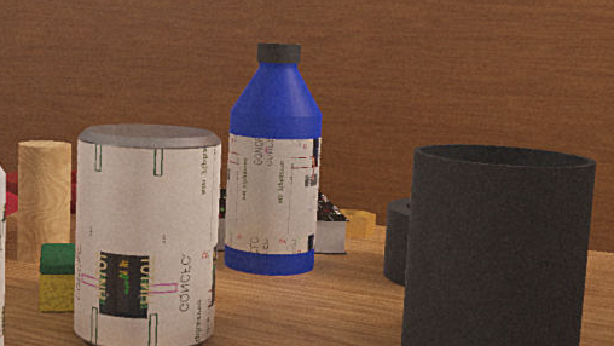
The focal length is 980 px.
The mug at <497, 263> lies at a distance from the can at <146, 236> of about seventeen centimetres.
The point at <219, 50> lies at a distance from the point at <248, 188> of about fifty-three centimetres.
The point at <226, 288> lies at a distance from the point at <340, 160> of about fifty-two centimetres.
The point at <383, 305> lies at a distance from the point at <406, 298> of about ten centimetres.
